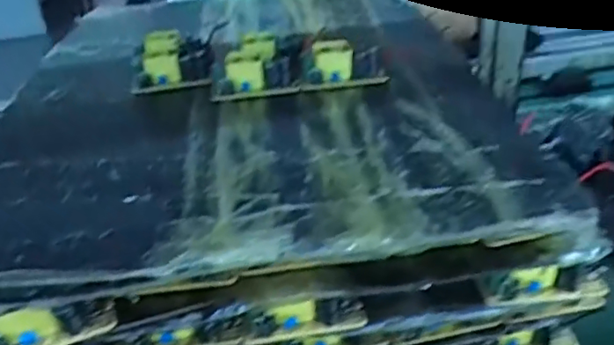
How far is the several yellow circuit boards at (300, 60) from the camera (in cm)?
44.2
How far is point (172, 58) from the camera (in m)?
0.455
